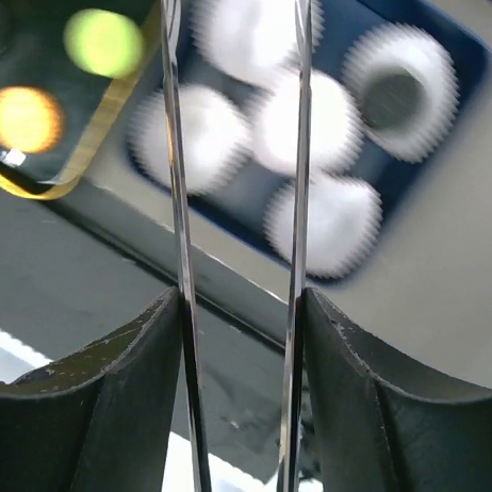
If a right-to-left scan line sweeps across the photo, does it pass the gripper after or before the orange cookie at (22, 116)?
before
Suppose the image were accidentally flipped left-to-right. On which side of centre would the orange cookie then be, left or right?
right
